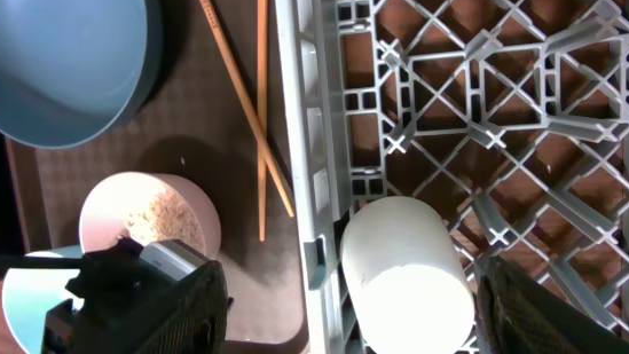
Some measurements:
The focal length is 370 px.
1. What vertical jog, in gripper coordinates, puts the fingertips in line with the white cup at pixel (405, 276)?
Down by 5.7 centimetres.
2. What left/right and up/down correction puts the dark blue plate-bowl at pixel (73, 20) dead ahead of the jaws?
Left by 25.2 centimetres, then up by 4.4 centimetres.
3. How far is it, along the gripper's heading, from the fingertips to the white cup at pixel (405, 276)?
Approximately 6.8 centimetres.
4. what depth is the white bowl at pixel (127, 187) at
Approximately 31.6 centimetres.
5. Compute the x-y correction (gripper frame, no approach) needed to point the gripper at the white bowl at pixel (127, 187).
Left by 18.9 centimetres, then down by 8.5 centimetres.
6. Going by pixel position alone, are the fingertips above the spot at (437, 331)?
Yes.
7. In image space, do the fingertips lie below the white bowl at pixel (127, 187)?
Yes.
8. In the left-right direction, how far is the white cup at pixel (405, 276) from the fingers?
Right by 2.8 centimetres.
